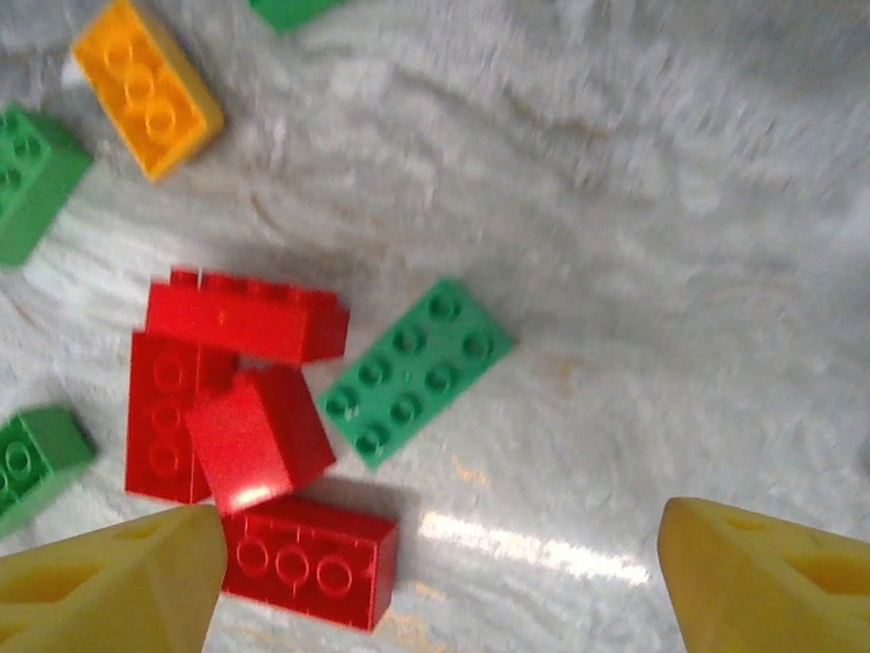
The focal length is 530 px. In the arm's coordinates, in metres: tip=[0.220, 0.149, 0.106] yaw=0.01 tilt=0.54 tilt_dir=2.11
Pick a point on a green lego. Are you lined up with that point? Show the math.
Green lego: pixel (439, 347)
Going straight down, the gripper lands at: (519, 432)
Offset right in the picture ≈ -0.023 m
Offset up in the picture ≈ 0.029 m
Picture right, in the arm's axes = (cos(yaw), sin(yaw)) = (cos(0.01), sin(0.01)) = (1.000, 0.010)
Picture up, in the arm's axes = (-sin(yaw), cos(yaw)) = (-0.010, 1.000)
Move = offset right × picture right + offset up × picture up = -0.023 × (1.000, 0.010) + 0.029 × (-0.010, 1.000) = (-0.023, 0.029) m
Goal = tip + move = (0.220, 0.149) + (-0.023, 0.029) = (0.197, 0.178) m
Length of the move = √((-0.023)² + 0.029²) = 0.037 m
Lined up (within 0.02 m)? 0.037 ≥ 0.02, so no
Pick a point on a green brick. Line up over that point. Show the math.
Green brick: pixel (46, 452)
Going straight down, the gripper lands at: (519, 432)
Offset right in the picture ≈ -0.188 m
Offset up in the picture ≈ -0.011 m
Picture right, in the arm's axes = (cos(yaw), sin(yaw)) = (cos(0.01), sin(0.01)) = (1.000, 0.010)
Picture up, in the arm's axes = (-sin(yaw), cos(yaw)) = (-0.010, 1.000)
Move = offset right × picture right + offset up × picture up = -0.188 × (1.000, 0.010) + (-0.011) × (-0.010, 1.000) = (-0.188, -0.013) m
Goal = tip + move = (0.220, 0.149) + (-0.188, -0.013) = (0.032, 0.136) m
Length of the move = √((-0.188)² + (-0.013)²) = 0.188 m
Already lined up (within 0.02 m)? 0.188 ≥ 0.02, so no
